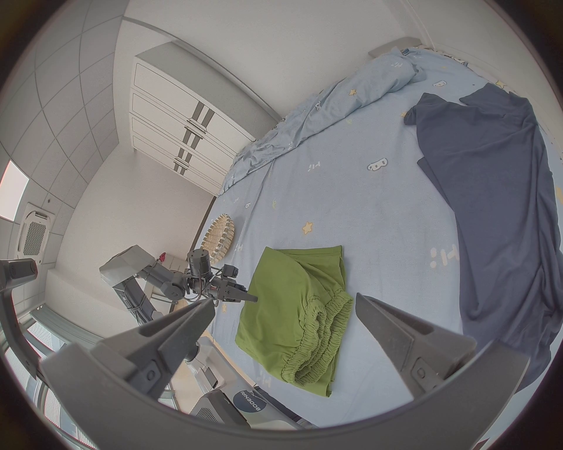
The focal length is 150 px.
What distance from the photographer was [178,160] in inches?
72.71

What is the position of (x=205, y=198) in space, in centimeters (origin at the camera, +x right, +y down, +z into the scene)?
(-182.4, -66.7, 342.0)

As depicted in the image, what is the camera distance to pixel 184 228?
3.06 m

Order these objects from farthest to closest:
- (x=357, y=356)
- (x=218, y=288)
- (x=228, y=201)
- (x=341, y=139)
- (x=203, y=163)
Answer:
(x=203, y=163), (x=228, y=201), (x=341, y=139), (x=218, y=288), (x=357, y=356)

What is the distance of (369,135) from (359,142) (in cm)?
3.7

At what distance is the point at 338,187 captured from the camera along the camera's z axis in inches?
15.12

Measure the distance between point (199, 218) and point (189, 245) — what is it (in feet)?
2.16

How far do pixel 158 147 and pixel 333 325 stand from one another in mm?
2628

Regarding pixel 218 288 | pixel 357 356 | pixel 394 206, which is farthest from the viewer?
pixel 218 288

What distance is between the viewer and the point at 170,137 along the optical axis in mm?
1445

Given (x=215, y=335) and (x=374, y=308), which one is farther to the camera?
(x=215, y=335)

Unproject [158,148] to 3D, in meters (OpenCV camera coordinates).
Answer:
(-1.760, -1.099, 1.659)

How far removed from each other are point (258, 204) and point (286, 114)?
4.742 ft

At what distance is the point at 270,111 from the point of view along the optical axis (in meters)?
1.47

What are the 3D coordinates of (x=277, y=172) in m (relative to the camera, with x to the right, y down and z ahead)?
(-0.018, -0.254, 0.701)

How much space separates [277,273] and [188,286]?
25.5 centimetres

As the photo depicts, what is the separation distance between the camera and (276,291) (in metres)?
0.33

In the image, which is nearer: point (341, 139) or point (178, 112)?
point (341, 139)

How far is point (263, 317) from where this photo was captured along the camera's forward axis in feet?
1.01

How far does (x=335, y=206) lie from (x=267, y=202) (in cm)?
32.9

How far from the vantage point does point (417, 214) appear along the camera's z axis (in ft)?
0.70

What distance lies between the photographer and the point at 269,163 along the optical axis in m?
0.83

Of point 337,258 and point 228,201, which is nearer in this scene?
point 337,258
